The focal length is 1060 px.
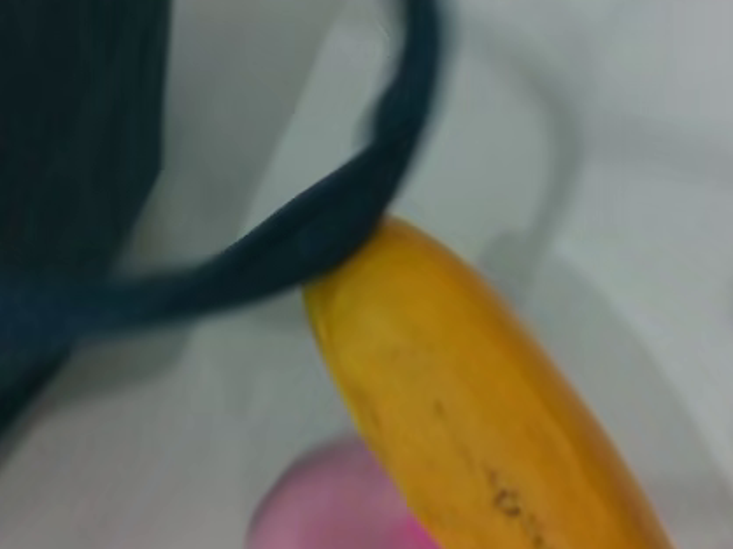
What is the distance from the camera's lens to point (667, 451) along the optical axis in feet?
1.01

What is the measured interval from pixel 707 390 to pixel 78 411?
7.89 inches

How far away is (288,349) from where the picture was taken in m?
0.35

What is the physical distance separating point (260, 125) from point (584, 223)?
12.4cm

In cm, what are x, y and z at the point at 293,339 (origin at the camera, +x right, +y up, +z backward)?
(-2.4, -2.1, -34.9)

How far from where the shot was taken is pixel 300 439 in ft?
1.11

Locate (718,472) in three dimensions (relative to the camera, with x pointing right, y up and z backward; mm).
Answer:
(102, -57, -302)

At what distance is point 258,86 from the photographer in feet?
1.29

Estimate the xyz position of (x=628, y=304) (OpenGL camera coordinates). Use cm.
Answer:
(8.1, -0.9, -32.6)

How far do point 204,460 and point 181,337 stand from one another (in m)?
0.04

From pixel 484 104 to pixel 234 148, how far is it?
9.1 cm

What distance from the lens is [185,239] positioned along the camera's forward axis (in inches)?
14.82

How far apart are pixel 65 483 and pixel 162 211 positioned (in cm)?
10.0

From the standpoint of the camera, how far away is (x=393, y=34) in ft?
1.26

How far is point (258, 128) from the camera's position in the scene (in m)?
0.39

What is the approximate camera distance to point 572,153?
352 millimetres

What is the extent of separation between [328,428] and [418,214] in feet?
0.26

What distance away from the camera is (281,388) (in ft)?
1.13
